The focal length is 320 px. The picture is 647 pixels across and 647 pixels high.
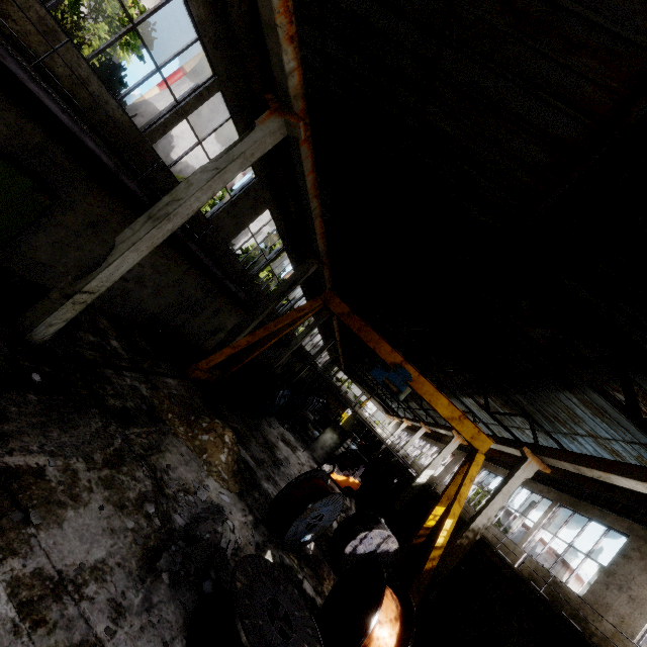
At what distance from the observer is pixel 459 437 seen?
21.3 m

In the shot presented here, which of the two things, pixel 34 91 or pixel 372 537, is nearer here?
pixel 34 91

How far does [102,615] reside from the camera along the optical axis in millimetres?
4004

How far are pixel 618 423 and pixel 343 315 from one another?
1005cm

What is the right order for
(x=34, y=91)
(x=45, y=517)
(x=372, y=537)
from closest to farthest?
(x=45, y=517) < (x=34, y=91) < (x=372, y=537)

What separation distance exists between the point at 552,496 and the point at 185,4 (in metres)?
21.7

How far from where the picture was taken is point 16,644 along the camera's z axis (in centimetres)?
319

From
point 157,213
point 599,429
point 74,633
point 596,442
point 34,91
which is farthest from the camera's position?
point 596,442

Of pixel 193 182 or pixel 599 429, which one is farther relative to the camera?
pixel 599 429

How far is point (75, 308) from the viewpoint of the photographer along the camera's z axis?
7129 mm

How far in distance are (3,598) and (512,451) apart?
16668 millimetres

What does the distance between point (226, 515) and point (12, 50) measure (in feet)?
29.2

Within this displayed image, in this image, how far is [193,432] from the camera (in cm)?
949

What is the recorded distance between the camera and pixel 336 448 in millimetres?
12492

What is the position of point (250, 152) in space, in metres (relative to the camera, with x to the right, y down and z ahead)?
(-1.72, -4.01, 7.57)

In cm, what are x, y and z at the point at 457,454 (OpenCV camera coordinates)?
(1152, 1126, 2783)

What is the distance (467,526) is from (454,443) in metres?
9.38

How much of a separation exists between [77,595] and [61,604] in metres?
0.21

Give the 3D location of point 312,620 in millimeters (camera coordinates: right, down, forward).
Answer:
(-187, 5238, 5711)

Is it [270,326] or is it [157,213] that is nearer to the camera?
[157,213]

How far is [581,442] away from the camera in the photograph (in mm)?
12844

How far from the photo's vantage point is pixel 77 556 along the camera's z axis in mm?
4305

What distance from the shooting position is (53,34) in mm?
6105
